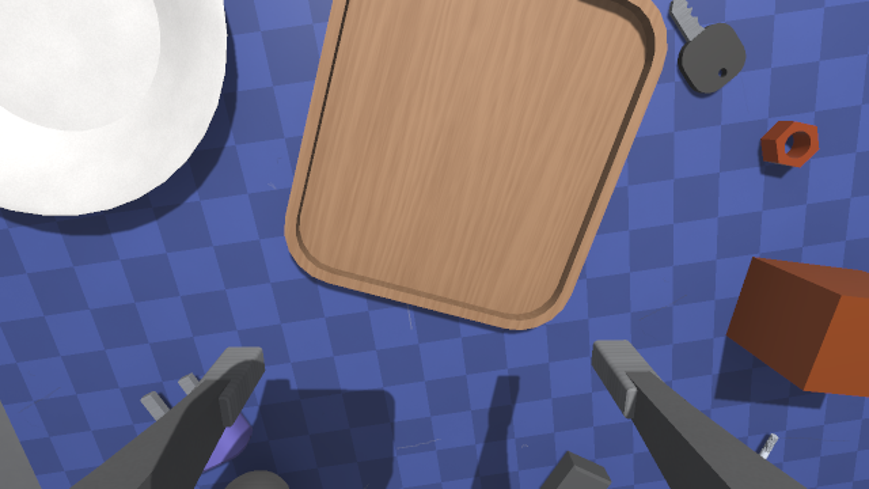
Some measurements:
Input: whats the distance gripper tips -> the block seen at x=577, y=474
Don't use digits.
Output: seventeen centimetres
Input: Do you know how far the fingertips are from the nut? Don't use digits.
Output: twenty-one centimetres
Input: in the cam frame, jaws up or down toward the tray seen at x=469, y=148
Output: up
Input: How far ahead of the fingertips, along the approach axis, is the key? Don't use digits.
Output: nine centimetres
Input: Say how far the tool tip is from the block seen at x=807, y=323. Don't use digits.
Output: eighteen centimetres
